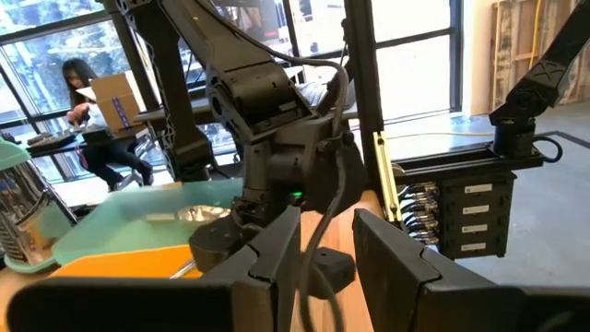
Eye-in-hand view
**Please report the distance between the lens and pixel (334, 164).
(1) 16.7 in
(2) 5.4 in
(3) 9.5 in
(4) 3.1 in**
3

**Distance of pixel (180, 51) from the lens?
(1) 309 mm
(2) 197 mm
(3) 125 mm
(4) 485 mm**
4

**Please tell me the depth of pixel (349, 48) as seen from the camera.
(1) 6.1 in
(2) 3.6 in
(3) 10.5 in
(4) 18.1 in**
4

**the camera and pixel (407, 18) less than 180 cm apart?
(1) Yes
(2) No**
2

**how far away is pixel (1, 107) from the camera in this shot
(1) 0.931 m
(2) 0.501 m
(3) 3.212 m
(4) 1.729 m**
3

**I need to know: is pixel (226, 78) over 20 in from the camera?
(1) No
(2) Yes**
1

